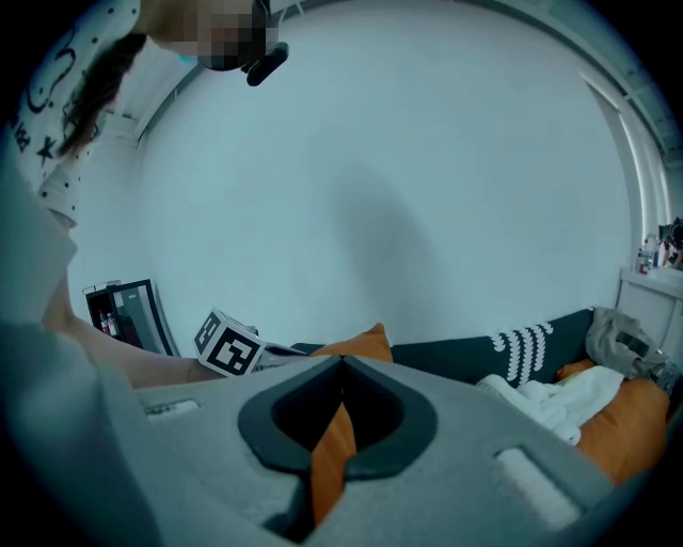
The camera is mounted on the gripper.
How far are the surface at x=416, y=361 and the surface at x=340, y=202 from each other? 561 millimetres
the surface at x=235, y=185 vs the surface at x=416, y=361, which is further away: the surface at x=235, y=185
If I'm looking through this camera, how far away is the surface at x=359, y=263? 503 millimetres
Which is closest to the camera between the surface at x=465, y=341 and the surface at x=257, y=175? the surface at x=465, y=341
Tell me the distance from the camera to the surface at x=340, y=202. 481 millimetres
